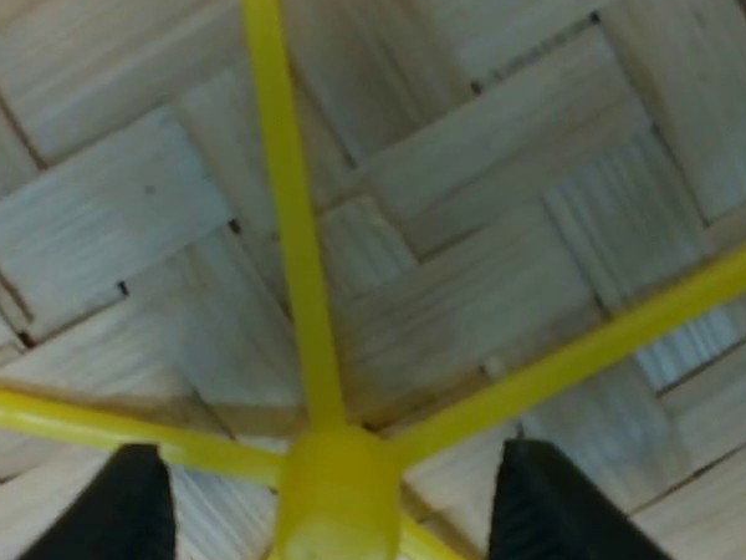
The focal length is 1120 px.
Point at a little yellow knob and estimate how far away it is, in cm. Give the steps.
Location: (338, 532)
Edges: (277, 511), (399, 511)
Size in the image = 399 - 277 = 122 px
True size ≈ 1.4 cm
Depth = focal length · true size / size in the image = 1120 · 1.4 / 122 = 12.9 cm
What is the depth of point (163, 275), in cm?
13.2
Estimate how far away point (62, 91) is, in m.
0.126
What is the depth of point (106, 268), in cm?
13.3
